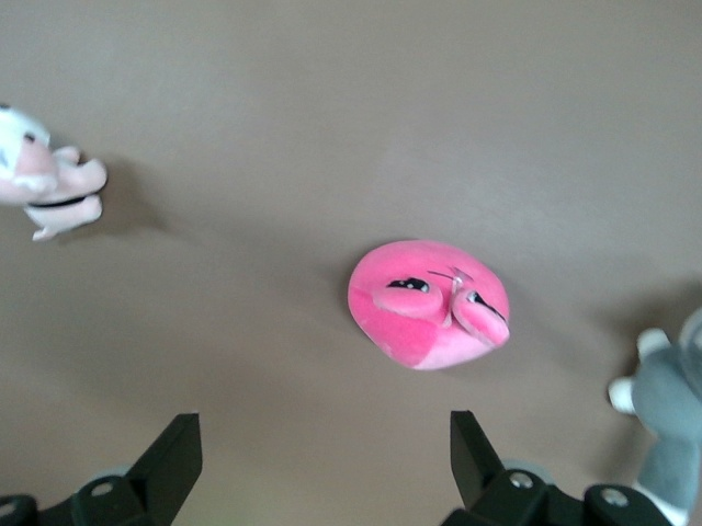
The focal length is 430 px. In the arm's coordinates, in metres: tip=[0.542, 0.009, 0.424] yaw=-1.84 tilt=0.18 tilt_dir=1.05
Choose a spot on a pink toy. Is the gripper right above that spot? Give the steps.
Pink toy: pixel (425, 300)
Going straight down, the gripper lands at: (383, 311)
Gap right in the picture: about 0.037 m
Gap up in the picture: about 0.011 m
Picture right, in the arm's axes = (cos(yaw), sin(yaw)) = (cos(-1.84), sin(-1.84)) = (-0.266, -0.964)
Picture up, in the arm's axes = (-sin(yaw), cos(yaw)) = (0.964, -0.266)
Move = gap right * picture right + gap up * picture up = 0.037 * (-0.266, -0.964) + 0.011 * (0.964, -0.266) = (0.001, -0.039) m
Target = tip + move = (0.542, 0.009) + (0.001, -0.039) = (0.543, -0.030) m
Distance to move = sqrt(0.001^2 + (-0.039)^2) = 0.039 m
Lined up (within 0.02 m)? 0.039 >= 0.02, so no
